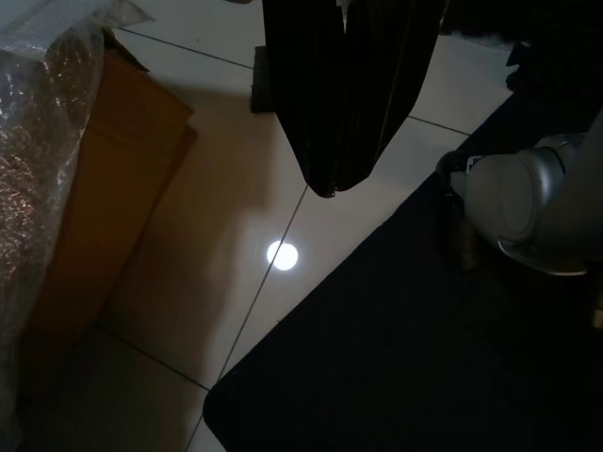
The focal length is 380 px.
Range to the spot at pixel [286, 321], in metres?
0.624

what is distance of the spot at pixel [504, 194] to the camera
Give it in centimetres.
31.3

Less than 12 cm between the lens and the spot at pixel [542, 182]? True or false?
false

